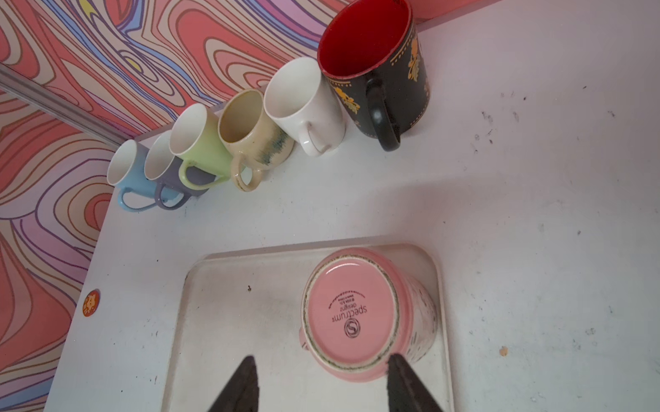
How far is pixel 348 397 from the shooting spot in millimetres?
289

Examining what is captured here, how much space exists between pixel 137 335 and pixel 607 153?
0.663 metres

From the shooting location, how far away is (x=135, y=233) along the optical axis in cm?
57.5

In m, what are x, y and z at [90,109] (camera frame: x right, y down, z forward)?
(-0.588, -0.222, 0.669)

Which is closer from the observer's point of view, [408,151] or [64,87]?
[408,151]

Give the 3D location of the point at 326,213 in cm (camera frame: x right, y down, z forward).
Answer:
(-0.7, 1.0, 37.9)

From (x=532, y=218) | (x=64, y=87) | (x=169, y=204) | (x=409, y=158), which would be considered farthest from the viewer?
(x=64, y=87)

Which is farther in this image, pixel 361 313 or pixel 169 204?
pixel 169 204

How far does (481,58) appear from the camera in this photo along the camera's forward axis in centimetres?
35.2

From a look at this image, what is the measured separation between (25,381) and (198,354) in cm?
49.0

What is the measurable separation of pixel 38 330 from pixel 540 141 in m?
0.940

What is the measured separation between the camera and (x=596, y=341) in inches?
8.99

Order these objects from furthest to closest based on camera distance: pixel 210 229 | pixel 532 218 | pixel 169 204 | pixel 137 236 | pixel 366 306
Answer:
pixel 137 236 → pixel 169 204 → pixel 210 229 → pixel 532 218 → pixel 366 306

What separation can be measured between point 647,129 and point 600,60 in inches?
3.17

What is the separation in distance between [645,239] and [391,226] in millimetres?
203

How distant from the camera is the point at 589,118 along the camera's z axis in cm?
28.1

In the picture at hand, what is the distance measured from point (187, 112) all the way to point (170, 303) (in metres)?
0.292

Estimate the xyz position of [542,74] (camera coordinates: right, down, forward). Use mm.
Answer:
(225, -131, 314)

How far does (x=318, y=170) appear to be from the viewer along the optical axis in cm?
40.9

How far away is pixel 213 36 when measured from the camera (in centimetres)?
48.0

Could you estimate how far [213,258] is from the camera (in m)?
0.444

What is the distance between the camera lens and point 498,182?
297 mm

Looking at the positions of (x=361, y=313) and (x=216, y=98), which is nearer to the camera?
(x=361, y=313)
